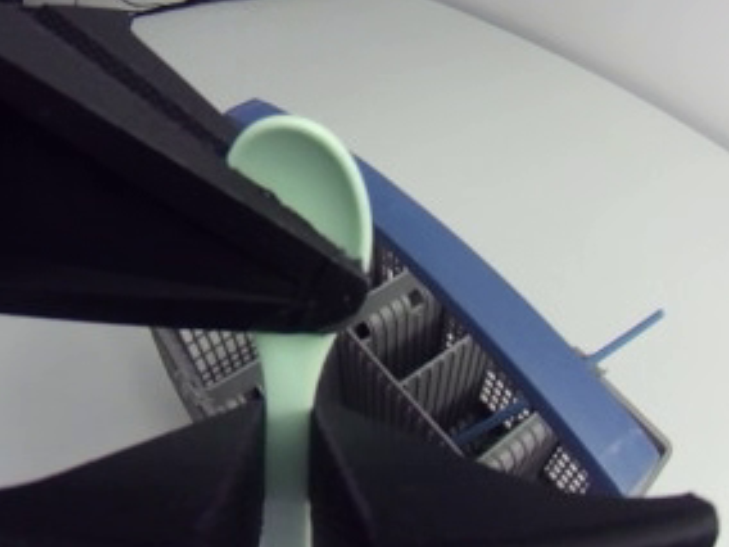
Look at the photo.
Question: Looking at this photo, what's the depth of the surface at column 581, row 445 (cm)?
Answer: About 13 centimeters

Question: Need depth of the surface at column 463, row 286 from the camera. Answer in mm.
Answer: About 160 millimeters

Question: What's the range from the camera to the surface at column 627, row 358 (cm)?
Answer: About 39 centimeters

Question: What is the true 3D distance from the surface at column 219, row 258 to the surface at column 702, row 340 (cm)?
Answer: About 42 centimeters

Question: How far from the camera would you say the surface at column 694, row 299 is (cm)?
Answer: About 42 centimeters

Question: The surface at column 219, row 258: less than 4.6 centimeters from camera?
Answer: No

